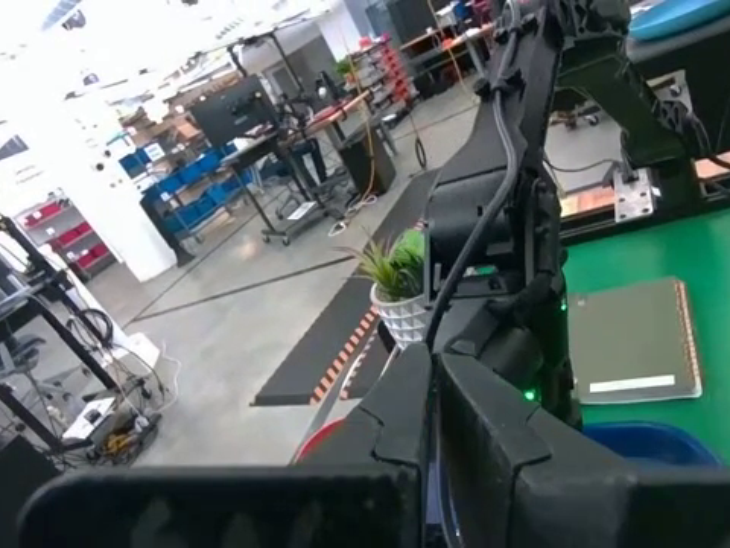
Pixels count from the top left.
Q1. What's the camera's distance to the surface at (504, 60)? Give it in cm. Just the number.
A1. 34.8

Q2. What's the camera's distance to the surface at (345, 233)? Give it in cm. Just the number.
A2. 434.4

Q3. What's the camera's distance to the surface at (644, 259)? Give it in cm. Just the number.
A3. 61.3

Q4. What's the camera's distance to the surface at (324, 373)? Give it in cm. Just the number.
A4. 261.0

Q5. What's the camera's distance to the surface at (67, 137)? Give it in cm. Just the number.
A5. 512.9

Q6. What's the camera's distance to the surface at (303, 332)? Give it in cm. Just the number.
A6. 316.2

